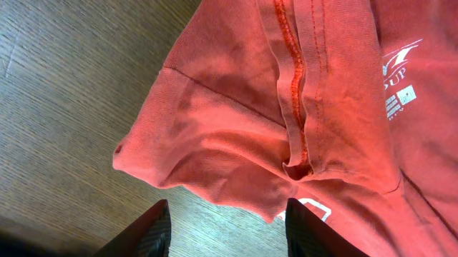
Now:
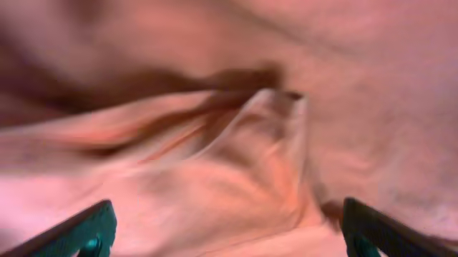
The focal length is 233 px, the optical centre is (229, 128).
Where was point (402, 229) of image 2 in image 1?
on the gripper
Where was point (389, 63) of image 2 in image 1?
out of view
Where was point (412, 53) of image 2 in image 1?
out of view
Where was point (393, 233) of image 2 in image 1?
on the gripper
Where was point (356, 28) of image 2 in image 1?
out of view
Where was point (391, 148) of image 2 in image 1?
out of view
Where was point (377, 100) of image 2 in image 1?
out of view
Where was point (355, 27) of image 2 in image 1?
out of view
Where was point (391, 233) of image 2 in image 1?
on the gripper
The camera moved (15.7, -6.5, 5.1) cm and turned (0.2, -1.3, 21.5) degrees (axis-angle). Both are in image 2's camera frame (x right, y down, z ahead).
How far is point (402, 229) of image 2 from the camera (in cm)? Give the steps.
Match in image 1: it moves with the camera, so can't triangulate
Estimated depth: about 6.6 cm
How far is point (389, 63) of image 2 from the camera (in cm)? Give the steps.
Match in image 1: out of view, so can't triangulate
Estimated depth: about 14.9 cm
